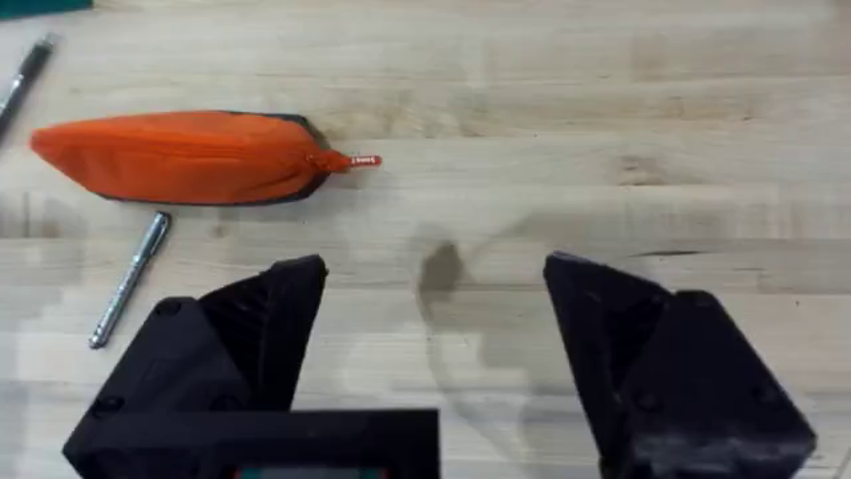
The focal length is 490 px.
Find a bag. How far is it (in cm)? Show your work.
Pixel: (180, 157)
Edge pixels: (40, 158), (379, 158)
Apparent span = 379 - 40 = 339 px
Physical span: about 27.1 cm
Distance from the camera = focal length * physical span / apparent span = 490 * 27.1 / 339 = 39.2 cm
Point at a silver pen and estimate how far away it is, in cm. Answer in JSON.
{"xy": [129, 278], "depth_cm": 45.3}
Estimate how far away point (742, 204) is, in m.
0.404
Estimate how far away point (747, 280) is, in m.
0.400
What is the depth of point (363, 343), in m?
0.432
